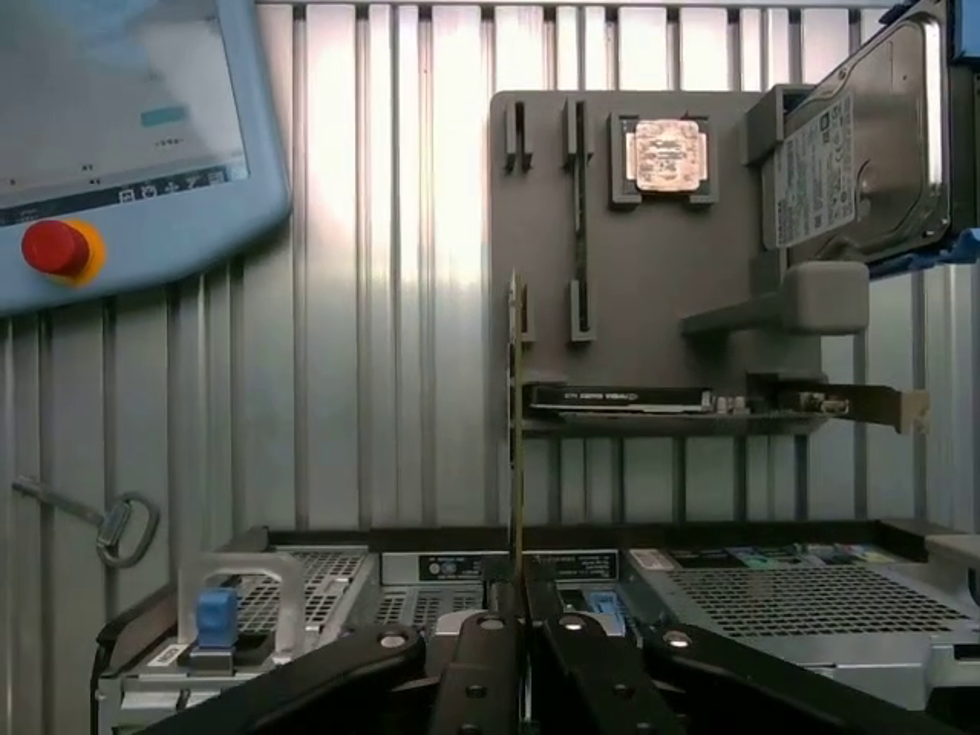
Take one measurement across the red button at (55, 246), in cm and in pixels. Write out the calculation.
Real size ~ 2.9 cm
Edges: (55, 221), (55, 274)
Size in the image = 274 - 221 = 53 px
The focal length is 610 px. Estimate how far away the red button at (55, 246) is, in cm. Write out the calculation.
Distance = focal length * real size / size in the image = 610 * 2.9 / 53 = 33.4 cm
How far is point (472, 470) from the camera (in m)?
0.38
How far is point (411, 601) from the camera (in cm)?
33.7
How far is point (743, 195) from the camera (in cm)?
37.7
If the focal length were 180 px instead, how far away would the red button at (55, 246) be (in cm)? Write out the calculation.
Distance = focal length * real size / size in the image = 180 * 2.9 / 53 = 9.8 cm
